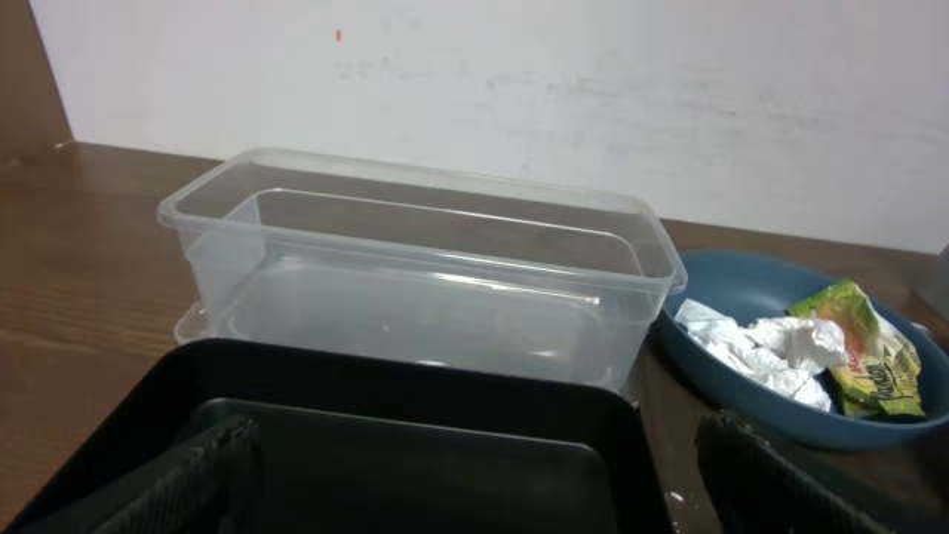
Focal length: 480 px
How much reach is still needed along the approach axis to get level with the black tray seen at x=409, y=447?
Roughly 136 mm ahead of the tips.
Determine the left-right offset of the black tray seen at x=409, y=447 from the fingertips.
Best guess: 39 mm left.
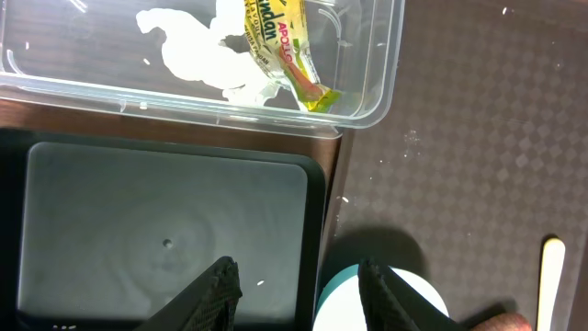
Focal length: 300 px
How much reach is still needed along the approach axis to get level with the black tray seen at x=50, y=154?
Roughly 166 mm ahead of the tips.
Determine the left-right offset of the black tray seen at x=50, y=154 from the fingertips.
Best guess: 216 mm left.
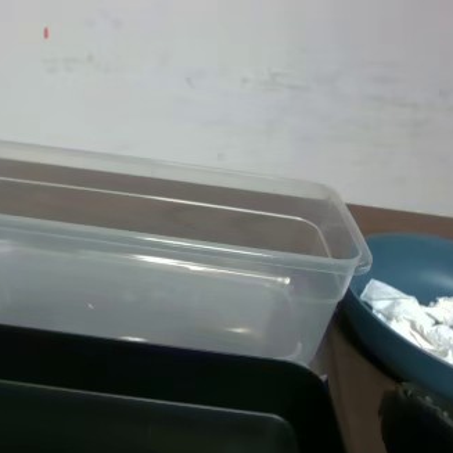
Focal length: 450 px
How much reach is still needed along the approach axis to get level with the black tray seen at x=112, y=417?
Roughly 136 mm ahead of the tips.
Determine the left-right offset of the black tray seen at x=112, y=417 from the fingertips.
Best guess: 39 mm left.
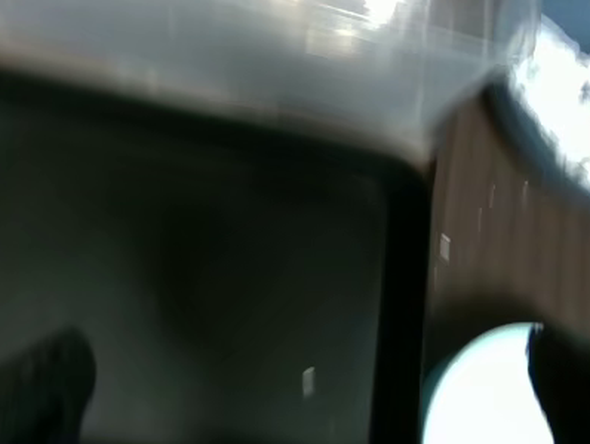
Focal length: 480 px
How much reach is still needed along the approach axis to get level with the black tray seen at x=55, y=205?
Roughly 153 mm ahead of the tips.
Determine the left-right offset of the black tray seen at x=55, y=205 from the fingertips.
Best guess: 134 mm left.
